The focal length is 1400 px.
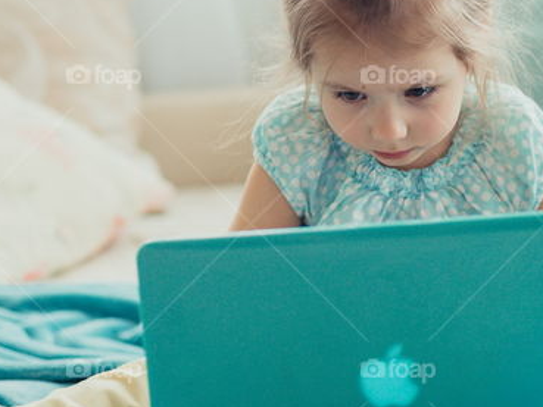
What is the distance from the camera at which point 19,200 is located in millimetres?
1973

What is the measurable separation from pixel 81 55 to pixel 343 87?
3.70 feet

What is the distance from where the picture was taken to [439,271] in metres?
0.99

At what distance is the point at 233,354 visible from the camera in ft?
3.33

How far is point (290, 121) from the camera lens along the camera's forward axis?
56.1 inches

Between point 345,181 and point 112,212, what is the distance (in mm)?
712

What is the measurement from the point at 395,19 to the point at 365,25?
27 millimetres

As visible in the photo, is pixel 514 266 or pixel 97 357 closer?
pixel 514 266

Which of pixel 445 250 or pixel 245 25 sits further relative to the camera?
pixel 245 25

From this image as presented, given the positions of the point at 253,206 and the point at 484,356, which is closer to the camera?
the point at 484,356

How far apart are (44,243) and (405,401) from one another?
1.03 metres

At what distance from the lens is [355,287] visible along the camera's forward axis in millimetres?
990

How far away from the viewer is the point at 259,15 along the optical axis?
8.41 feet

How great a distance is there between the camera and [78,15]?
2346 millimetres

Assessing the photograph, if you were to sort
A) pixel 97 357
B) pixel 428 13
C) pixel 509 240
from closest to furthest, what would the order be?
1. pixel 509 240
2. pixel 428 13
3. pixel 97 357

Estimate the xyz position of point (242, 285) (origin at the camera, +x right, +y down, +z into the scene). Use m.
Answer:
(-0.02, 0.06, 0.99)

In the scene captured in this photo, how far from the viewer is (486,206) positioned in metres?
1.39

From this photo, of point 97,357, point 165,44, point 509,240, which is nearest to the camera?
point 509,240

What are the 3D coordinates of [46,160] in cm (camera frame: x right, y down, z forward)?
(-32, -6, 204)

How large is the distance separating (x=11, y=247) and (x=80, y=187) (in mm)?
170

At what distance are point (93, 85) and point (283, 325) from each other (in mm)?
1405

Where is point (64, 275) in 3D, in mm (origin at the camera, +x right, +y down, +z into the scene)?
(-287, 99, 1975)

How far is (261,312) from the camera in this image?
1.00m
